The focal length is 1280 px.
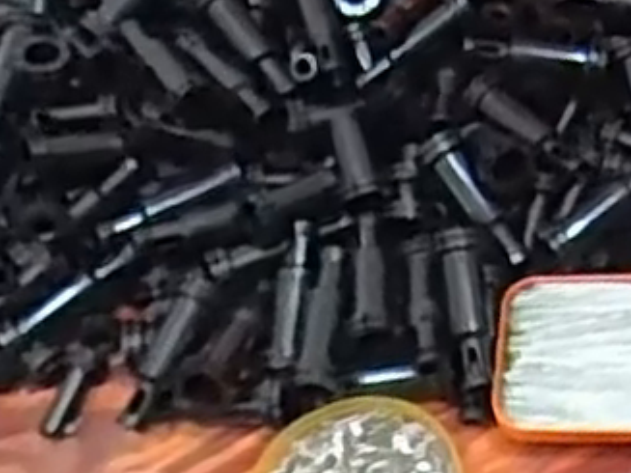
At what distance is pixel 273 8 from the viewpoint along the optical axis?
65.3 cm

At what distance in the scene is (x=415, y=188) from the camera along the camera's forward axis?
587 mm

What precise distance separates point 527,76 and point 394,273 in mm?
113

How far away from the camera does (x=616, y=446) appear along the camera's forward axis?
1.667ft

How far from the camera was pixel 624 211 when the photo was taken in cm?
55.2

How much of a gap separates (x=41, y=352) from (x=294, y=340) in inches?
4.52

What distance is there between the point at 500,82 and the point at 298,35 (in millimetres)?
110

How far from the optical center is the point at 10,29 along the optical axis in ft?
2.19

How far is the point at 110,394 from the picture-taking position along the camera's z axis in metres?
0.60

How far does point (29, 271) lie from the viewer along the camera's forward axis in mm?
601

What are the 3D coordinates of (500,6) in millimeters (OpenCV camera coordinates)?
(90, -113, 623)

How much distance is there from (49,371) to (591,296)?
23.7 centimetres

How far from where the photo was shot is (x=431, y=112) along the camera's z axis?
604mm

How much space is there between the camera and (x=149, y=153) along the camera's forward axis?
2.049 feet

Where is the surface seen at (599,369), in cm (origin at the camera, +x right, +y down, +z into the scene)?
(11.8, 5.6, 52.8)

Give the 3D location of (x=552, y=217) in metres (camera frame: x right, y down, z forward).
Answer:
(0.105, -0.008, 0.565)
